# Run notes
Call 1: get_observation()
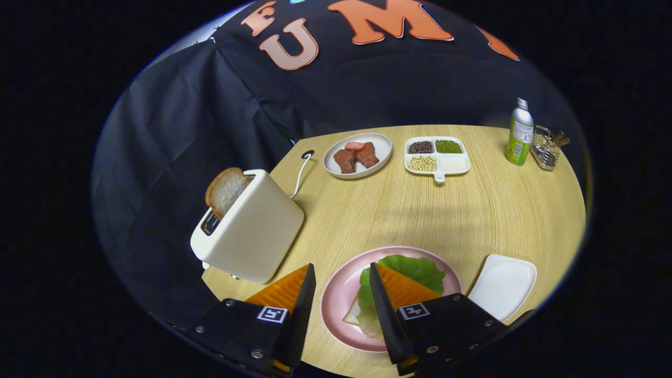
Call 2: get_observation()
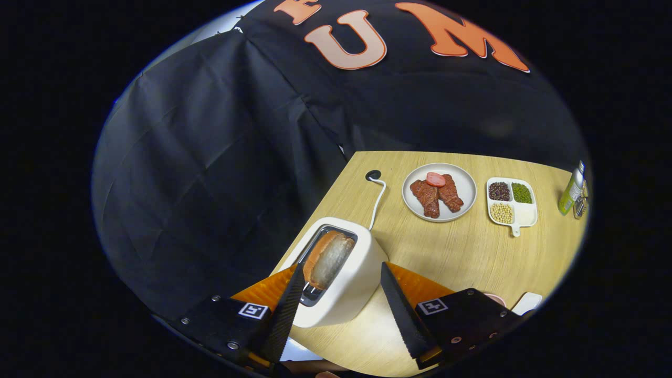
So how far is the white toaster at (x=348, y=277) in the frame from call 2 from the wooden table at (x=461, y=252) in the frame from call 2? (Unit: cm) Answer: 26.3 centimetres
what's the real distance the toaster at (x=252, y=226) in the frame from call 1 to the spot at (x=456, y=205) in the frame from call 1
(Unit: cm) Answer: 36.9 centimetres
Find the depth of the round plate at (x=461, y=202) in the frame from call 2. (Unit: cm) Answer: 34.6 centimetres
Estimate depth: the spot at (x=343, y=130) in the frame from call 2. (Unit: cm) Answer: 87.0 centimetres
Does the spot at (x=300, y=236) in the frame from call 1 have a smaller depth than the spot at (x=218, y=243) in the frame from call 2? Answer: yes
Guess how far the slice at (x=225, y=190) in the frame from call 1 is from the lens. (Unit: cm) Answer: 23.6 centimetres
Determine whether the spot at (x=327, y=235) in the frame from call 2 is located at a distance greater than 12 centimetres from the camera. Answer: yes
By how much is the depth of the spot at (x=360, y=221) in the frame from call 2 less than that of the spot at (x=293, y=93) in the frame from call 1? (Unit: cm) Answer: 23.4 centimetres
